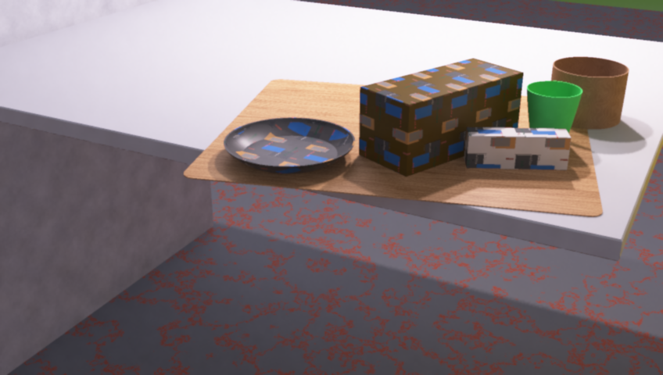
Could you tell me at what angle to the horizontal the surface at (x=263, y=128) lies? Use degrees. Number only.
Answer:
41
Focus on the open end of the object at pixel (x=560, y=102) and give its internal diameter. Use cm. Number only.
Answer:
7.3
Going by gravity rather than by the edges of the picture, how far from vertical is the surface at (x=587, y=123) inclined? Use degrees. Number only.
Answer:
2
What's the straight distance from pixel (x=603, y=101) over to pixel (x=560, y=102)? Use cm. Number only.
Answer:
12.6
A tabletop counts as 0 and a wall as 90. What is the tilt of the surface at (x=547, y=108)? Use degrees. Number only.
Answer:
81
